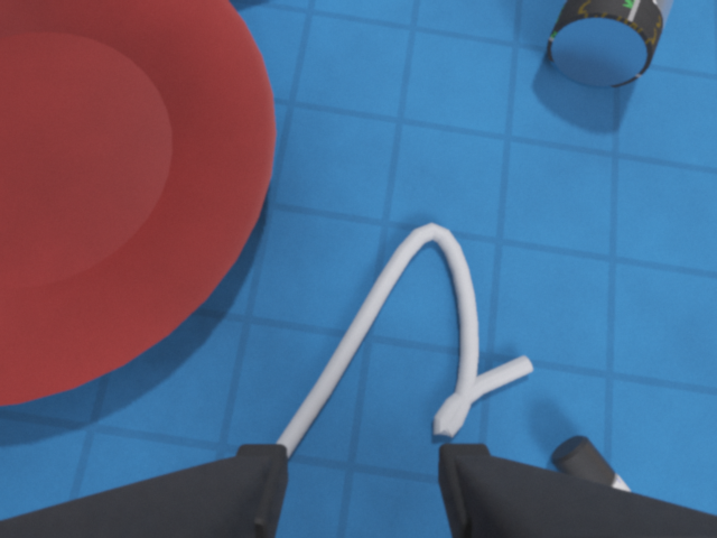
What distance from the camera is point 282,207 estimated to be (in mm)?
171

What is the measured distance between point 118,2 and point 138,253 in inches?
3.45

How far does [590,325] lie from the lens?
166 millimetres

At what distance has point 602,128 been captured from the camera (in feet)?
0.602

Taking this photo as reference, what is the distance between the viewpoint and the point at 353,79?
0.602ft

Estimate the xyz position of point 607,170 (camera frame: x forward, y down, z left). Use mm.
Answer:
(180, -34, -86)

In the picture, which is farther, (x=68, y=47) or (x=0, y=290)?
(x=68, y=47)

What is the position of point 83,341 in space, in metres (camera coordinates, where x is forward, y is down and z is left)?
(0.144, 0.020, 0.076)

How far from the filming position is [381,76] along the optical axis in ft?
0.605

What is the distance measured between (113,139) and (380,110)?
89 millimetres

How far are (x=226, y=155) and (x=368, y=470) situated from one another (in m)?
0.104

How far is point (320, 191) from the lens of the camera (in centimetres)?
17.3

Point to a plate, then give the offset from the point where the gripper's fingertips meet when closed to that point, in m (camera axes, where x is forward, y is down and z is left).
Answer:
(120, 177), offset (0.064, -0.067, 0.077)

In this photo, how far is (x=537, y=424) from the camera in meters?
0.158

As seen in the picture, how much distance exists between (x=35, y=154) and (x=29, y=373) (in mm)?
72

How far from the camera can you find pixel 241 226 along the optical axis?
151 mm

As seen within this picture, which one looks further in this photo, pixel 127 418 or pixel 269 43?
pixel 269 43
